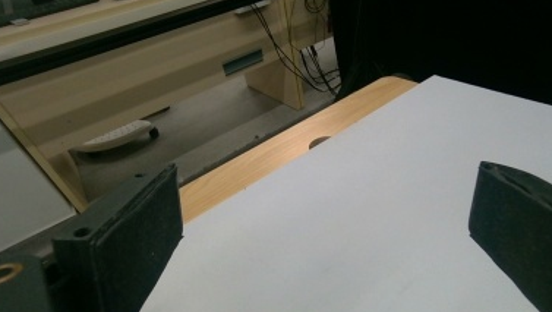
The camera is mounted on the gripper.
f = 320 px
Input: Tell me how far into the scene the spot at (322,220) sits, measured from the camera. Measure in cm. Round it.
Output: Somewhere near 34 centimeters.
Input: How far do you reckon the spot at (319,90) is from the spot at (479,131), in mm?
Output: Just about 1523 millimeters.
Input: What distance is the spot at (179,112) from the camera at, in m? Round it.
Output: 2.04 meters from the camera.
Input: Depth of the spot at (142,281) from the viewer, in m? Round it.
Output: The spot at (142,281) sits about 0.08 meters away.
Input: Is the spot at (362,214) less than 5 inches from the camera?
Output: No.
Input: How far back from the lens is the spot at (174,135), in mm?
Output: It's 1817 millimeters away.
